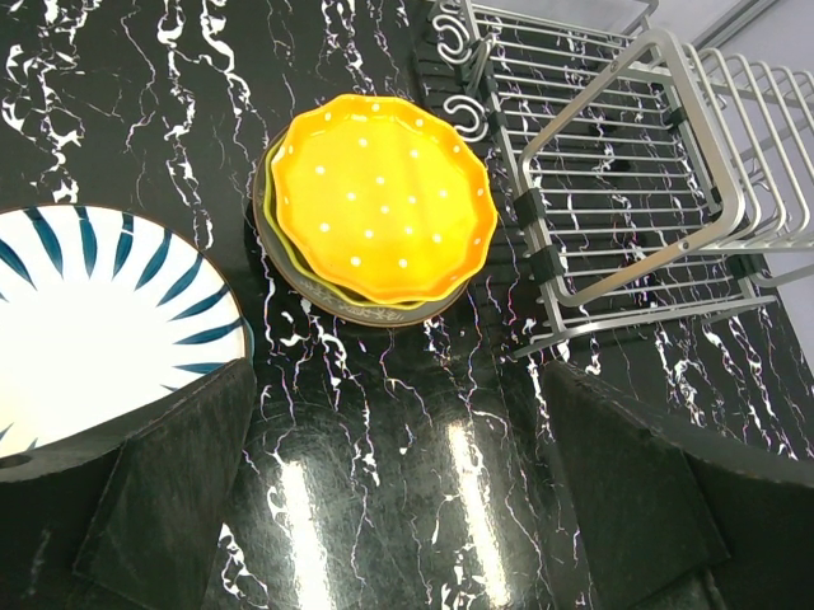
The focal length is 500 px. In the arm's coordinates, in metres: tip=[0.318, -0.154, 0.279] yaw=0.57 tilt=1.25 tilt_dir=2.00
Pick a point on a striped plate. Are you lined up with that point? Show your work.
Striped plate: pixel (117, 314)
Going straight down, the gripper lands at: (267, 444)
Gap right in the picture ≈ -0.113 m
Gap up in the picture ≈ 0.075 m
Picture right, in the arm's axes = (cos(yaw), sin(yaw)) = (cos(0.57), sin(0.57)) = (0.842, 0.540)
Picture up, in the arm's axes = (-sin(yaw), cos(yaw)) = (-0.540, 0.842)
Move = gap right × picture right + gap up × picture up = -0.113 × (0.842, 0.540) + 0.075 × (-0.540, 0.842) = (-0.136, 0.002) m
Goal = tip + move = (0.318, -0.154) + (-0.136, 0.002) = (0.182, -0.152) m
Distance to move = √((-0.136)² + 0.002²) = 0.136 m
Lined up (within 0.02 m)? 0.136 ≥ 0.02, so no
